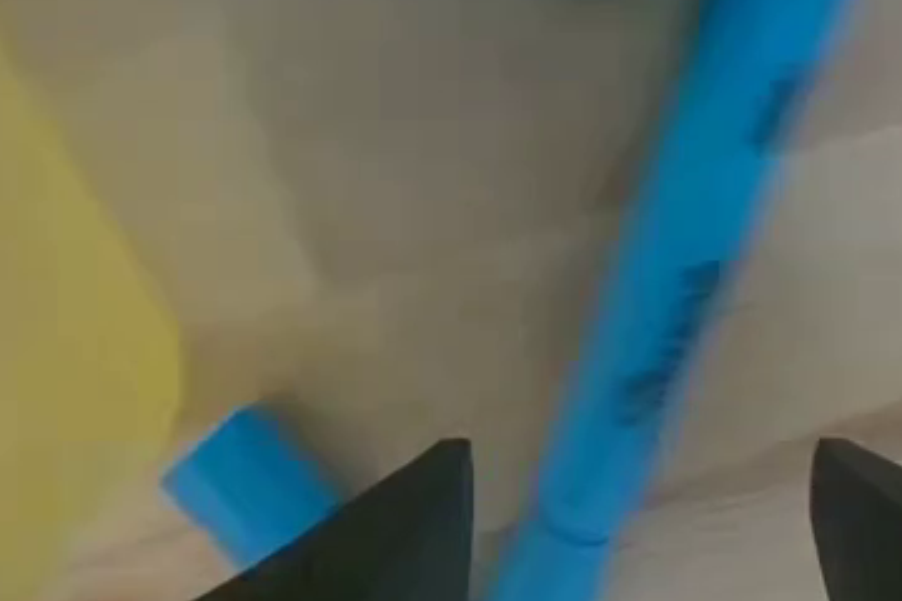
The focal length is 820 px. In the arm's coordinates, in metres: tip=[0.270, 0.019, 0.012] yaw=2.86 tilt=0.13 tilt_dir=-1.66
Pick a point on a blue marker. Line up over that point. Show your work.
Blue marker: at (667, 331)
Going straight down, the gripper lands at: (645, 439)
Error right in the image ≈ 0.003 m
Error up in the image ≈ 0.016 m
Image right, in the arm's axes = (cos(yaw), sin(yaw)) = (cos(2.86), sin(2.86)) = (-0.961, 0.278)
Image up, in the arm's axes = (-sin(yaw), cos(yaw)) = (-0.278, -0.961)
Move = error right × image right + error up × image up = 0.003 × (-0.961, 0.278) + 0.016 × (-0.278, -0.961) = (-0.007, -0.015) m
Goal = tip + move = (0.270, 0.019) + (-0.007, -0.015) = (0.263, 0.004) m
Distance to move = √((-0.007)² + (-0.015)²) = 0.017 m
Lined up to begin with (within 0.02 m)? 0.017 < 0.02, so yes
